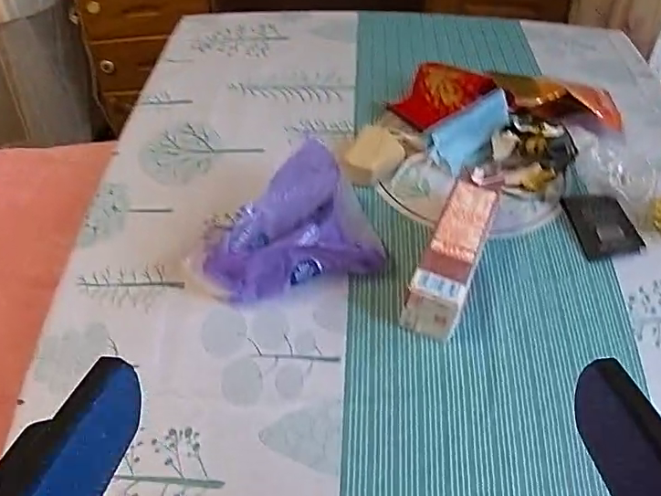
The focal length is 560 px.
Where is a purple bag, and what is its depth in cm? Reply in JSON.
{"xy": [286, 228], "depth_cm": 40.8}
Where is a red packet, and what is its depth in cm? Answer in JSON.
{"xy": [441, 91], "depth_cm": 56.1}
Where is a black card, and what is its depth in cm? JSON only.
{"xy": [605, 224], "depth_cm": 46.3}
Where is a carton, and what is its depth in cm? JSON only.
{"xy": [450, 256], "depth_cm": 38.7}
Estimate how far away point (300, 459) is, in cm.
33.7
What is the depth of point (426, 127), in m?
0.539
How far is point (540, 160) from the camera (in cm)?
48.1
